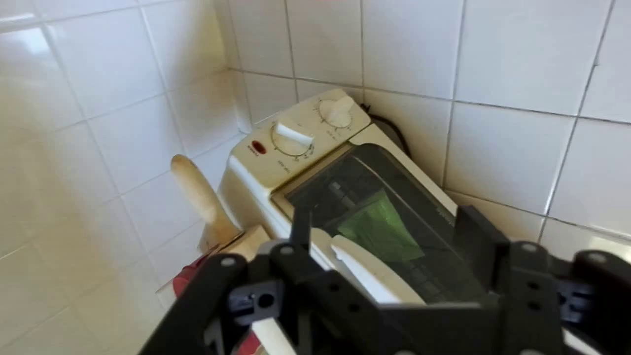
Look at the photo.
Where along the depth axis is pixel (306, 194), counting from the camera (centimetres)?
~33.8 cm.

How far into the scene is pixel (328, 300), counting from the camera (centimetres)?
~8.9 cm.

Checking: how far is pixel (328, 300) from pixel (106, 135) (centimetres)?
~48.7 cm.

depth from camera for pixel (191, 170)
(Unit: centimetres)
~31.9 cm.

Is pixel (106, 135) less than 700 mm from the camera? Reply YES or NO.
YES.

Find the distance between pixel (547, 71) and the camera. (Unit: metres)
~0.319 m.

